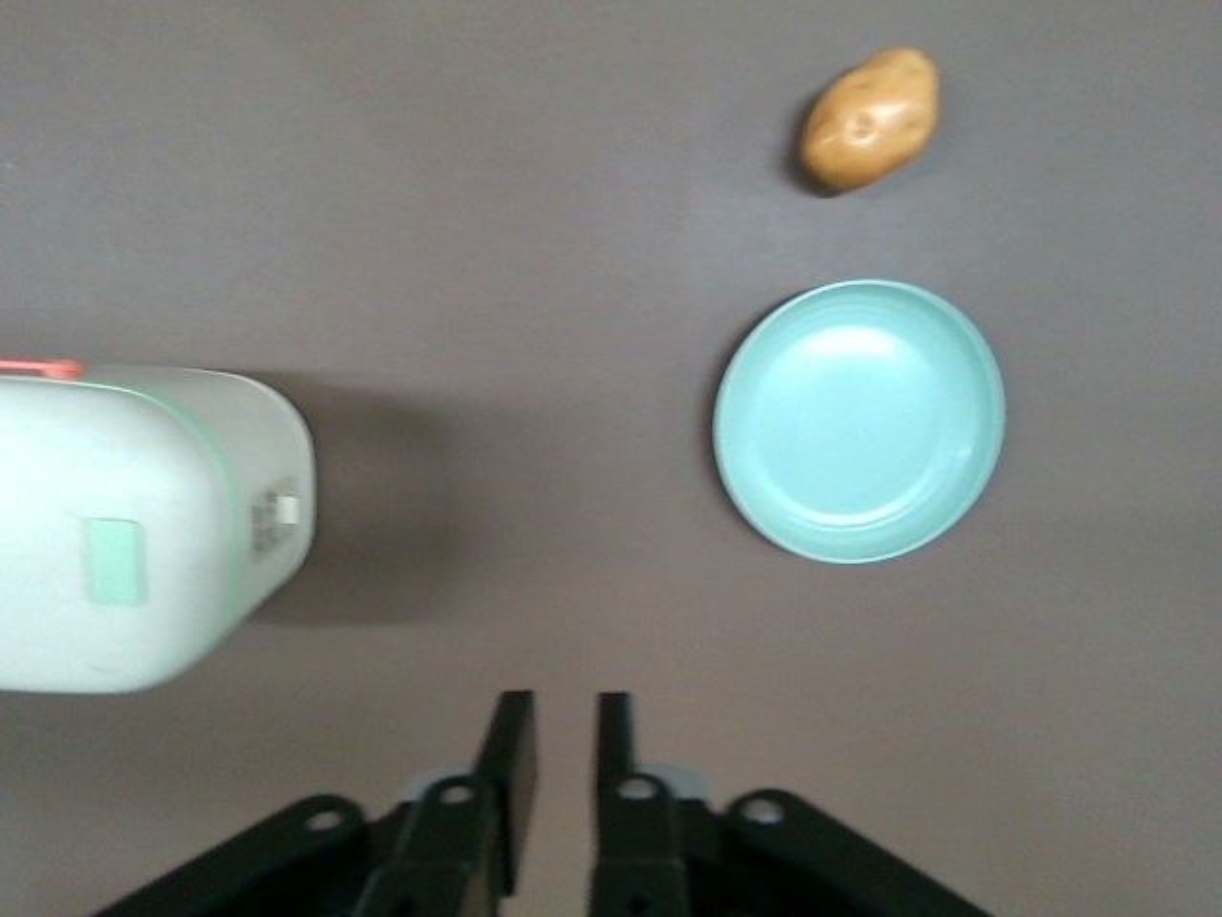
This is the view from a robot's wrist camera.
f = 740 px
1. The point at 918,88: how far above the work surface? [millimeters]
About 48 millimetres.
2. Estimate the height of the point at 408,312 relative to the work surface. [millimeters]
About 0 millimetres.
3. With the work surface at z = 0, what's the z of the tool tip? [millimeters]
About 381 millimetres.
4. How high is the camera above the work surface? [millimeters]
About 524 millimetres.
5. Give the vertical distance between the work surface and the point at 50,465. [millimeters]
About 181 millimetres.
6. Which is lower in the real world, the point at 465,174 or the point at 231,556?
The point at 465,174.
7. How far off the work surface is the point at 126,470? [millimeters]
About 178 millimetres.
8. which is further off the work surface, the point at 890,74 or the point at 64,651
The point at 64,651.
